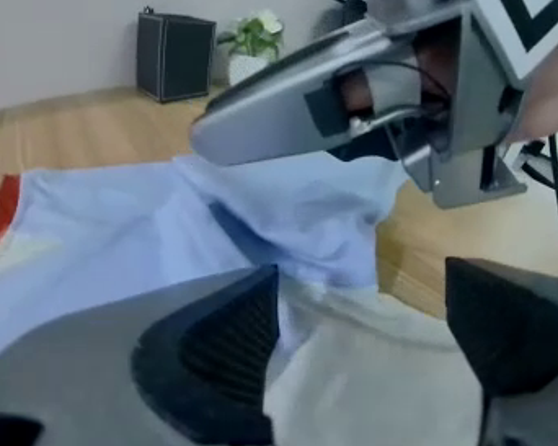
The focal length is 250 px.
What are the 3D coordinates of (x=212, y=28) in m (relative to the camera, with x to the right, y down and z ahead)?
(-0.118, -0.273, 0.301)

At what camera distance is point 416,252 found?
18.5 centimetres

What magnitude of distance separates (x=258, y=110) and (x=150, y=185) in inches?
5.20

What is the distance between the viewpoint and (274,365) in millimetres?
121

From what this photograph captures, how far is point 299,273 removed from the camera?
0.156m

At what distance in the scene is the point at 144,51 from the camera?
0.998 feet

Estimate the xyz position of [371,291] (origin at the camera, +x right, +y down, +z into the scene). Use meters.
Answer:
(0.053, 0.044, 0.147)

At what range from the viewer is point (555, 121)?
0.068 m

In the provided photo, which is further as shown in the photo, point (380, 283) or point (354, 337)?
point (380, 283)

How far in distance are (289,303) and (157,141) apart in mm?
224

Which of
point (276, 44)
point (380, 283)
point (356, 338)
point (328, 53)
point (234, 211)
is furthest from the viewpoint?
point (276, 44)

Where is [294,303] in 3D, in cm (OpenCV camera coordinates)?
(0.7, 4.4, 14.0)

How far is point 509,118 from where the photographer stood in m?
0.070

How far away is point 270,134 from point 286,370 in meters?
0.113

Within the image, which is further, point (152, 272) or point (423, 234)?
point (423, 234)

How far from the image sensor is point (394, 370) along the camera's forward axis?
117mm

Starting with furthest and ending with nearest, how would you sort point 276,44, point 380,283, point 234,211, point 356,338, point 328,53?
1. point 276,44
2. point 234,211
3. point 380,283
4. point 356,338
5. point 328,53

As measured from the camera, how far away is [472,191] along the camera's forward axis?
116 mm

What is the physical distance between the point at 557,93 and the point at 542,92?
1.0 cm

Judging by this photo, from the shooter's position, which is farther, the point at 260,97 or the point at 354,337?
the point at 354,337

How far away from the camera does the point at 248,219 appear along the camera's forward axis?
17.7cm

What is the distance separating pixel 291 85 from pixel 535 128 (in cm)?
13.0

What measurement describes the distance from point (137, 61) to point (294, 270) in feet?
1.294
